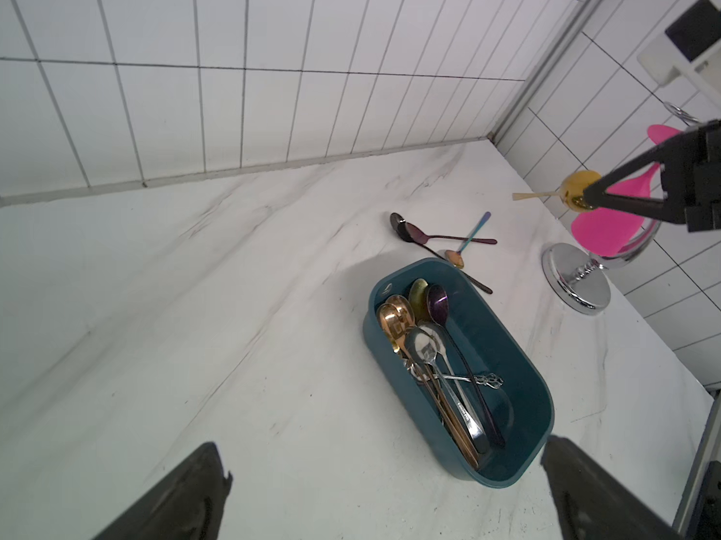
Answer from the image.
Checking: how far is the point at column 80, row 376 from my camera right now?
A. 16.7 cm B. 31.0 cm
B
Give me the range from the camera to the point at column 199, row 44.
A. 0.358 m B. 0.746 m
A
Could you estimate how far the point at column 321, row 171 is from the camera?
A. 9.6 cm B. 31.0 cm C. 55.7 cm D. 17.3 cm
C
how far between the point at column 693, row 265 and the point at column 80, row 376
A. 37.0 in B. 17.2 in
A
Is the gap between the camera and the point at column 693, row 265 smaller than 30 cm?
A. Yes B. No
B
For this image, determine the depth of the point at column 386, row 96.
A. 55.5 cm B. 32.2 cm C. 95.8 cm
A
